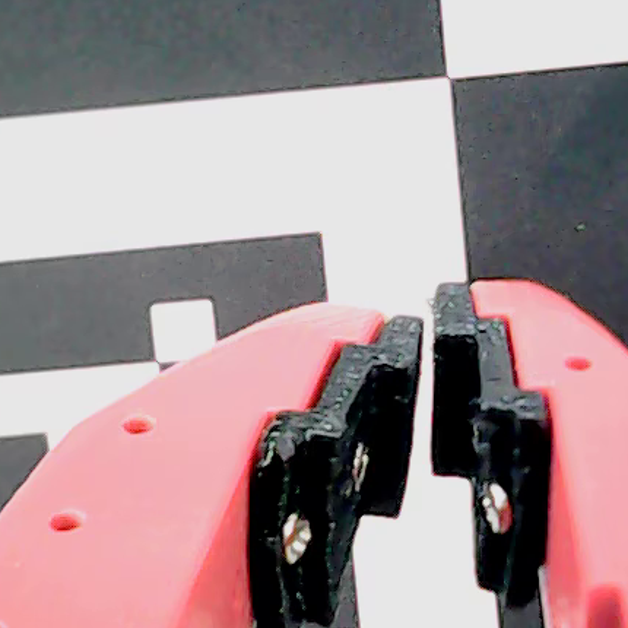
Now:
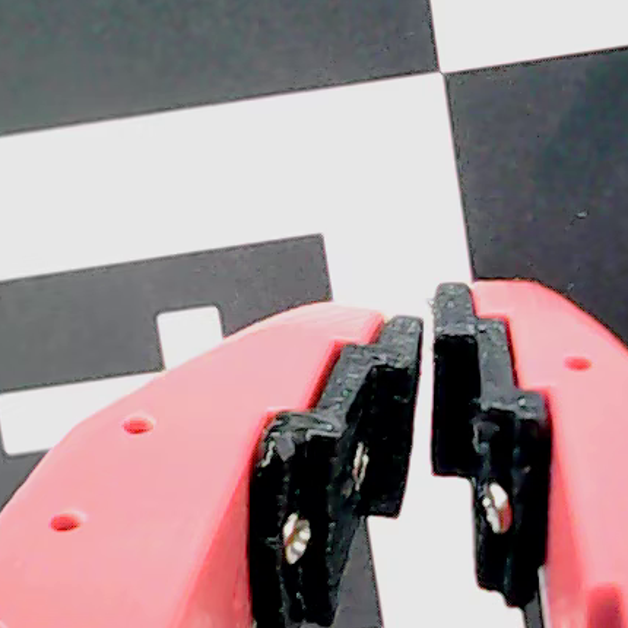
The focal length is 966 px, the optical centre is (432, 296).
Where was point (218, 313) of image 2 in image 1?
[212, 305]
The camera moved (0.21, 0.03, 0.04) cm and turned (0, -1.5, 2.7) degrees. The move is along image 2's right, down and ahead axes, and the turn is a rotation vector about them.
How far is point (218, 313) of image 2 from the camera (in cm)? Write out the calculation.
Match in image 1: (212, 305)
Lens distortion: small
With the camera's turn undone = (212, 305) rotated by (0, 1.5, -2.7) degrees = (239, 315)
Parallax in x = 239 - 218 = 21 px
Pixels from centre = 239 - 432 = -193 px
Depth = (focal length · move right - pixels from centre · move ahead) / parallax = (966 · 0.21 - (-193) · 0.04) / 21 = (202.86 - (-7.72)) / 21 = 210.58 / 21 = 10.0 cm
